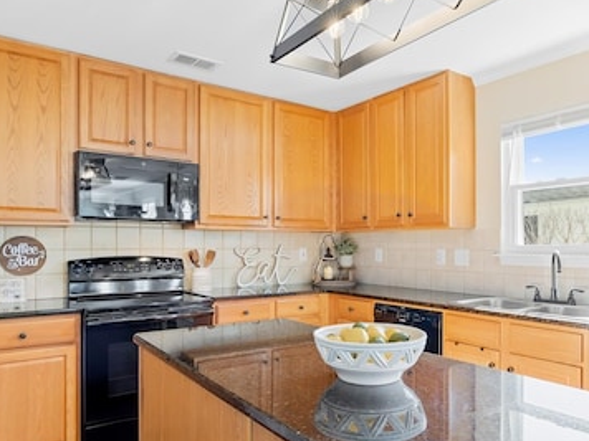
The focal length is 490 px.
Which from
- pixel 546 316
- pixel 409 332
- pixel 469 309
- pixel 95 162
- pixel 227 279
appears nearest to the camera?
pixel 409 332

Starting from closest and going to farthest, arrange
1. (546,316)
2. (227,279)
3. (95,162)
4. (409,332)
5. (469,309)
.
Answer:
1. (409,332)
2. (546,316)
3. (469,309)
4. (95,162)
5. (227,279)

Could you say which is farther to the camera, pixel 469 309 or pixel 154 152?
pixel 154 152

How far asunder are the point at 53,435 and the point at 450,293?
2500mm

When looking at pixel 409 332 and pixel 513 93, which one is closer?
pixel 409 332

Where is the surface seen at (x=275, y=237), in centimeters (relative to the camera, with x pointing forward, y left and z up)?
(409, 14, -14)

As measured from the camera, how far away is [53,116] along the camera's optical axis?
3011 millimetres

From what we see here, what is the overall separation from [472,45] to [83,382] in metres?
2.81

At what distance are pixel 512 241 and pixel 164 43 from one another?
238 centimetres

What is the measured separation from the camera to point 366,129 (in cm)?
377

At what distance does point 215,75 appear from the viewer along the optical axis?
336 cm

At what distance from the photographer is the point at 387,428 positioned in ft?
2.76

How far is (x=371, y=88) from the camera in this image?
3533mm

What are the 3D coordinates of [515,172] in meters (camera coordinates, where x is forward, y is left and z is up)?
(3.03, -1.42, 0.31)

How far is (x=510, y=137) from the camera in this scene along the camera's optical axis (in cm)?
305

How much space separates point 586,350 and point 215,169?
2551 mm

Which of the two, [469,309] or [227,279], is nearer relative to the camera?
[469,309]

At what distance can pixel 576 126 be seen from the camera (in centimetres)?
270

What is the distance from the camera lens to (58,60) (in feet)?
9.96

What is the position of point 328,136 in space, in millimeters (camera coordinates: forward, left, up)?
(4084, -297, 686)

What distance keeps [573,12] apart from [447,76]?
0.94 m

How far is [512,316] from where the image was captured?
2.33 metres

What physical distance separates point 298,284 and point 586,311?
2.26m
